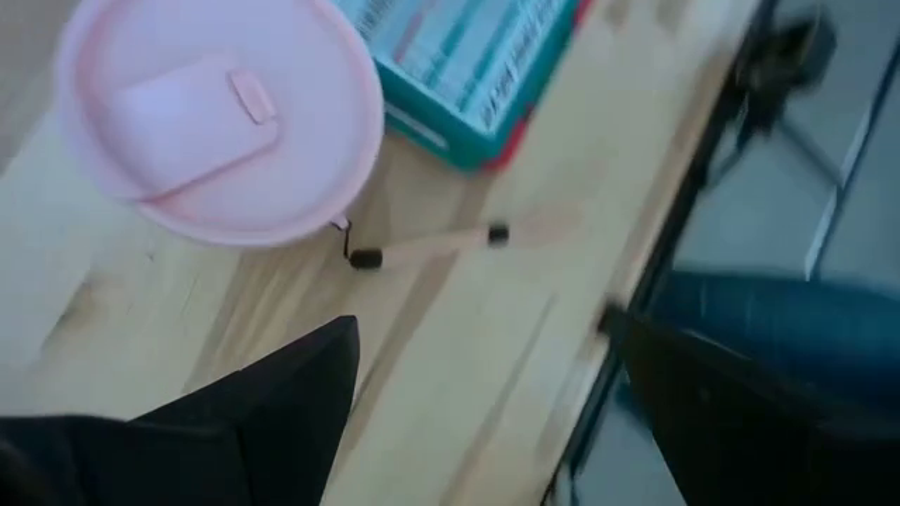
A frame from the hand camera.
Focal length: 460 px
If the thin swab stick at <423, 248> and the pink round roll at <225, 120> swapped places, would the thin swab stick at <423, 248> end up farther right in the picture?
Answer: No
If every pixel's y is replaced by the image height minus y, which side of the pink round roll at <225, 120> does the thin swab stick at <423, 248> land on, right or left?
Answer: Right
